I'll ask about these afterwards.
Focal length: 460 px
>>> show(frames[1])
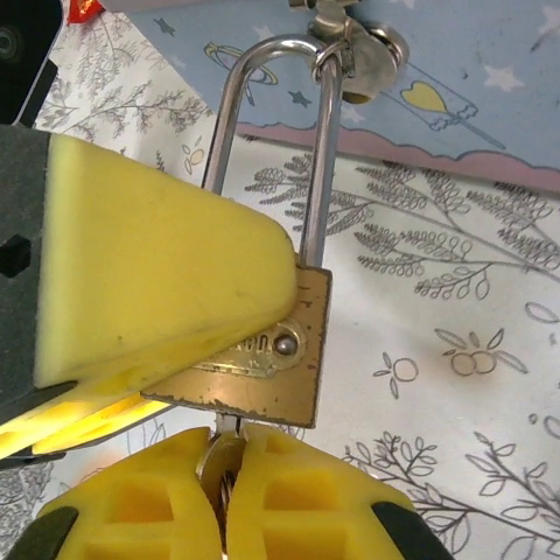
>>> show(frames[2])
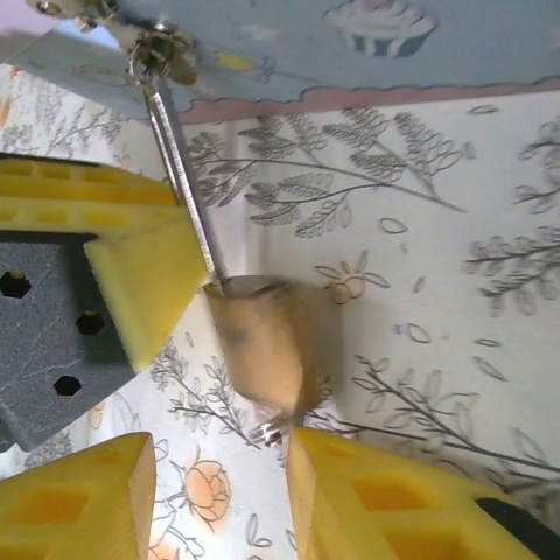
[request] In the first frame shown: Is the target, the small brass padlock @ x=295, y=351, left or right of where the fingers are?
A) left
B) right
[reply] B)
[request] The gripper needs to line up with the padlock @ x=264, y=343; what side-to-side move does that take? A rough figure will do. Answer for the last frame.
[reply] 1 centimetre right
